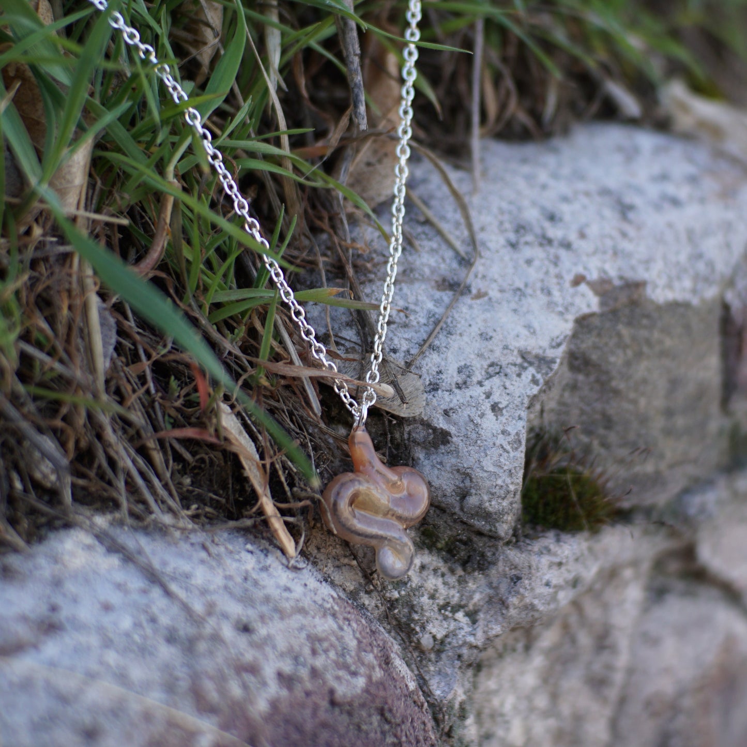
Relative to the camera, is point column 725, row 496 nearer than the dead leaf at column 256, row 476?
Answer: No.
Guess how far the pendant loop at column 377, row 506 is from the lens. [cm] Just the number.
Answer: 20.6
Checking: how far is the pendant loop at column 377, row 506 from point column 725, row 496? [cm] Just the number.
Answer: 12.3
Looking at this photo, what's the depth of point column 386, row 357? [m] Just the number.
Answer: 0.220
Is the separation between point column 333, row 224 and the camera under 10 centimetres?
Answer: No.
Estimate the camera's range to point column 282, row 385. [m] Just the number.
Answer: 0.211
